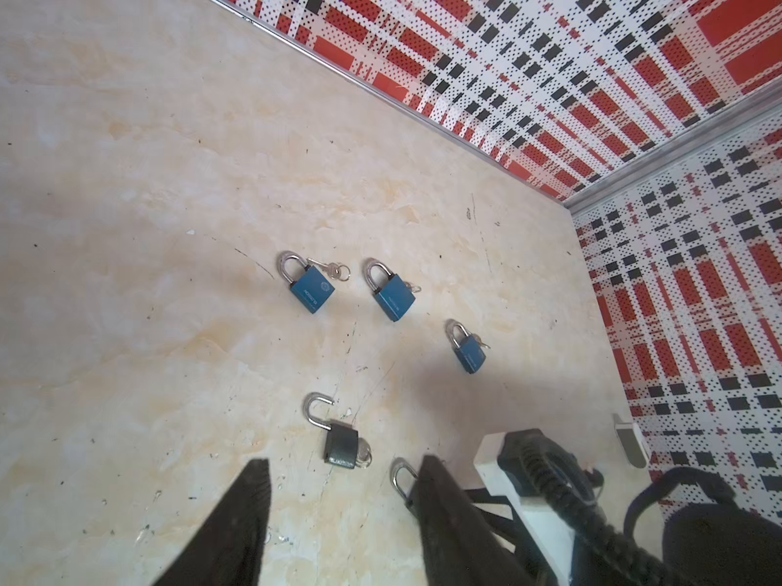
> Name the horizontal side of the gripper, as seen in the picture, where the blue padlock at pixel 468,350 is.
Right
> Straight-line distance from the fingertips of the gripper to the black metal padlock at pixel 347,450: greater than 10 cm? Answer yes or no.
Yes
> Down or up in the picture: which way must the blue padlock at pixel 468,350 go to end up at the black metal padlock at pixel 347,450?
Down
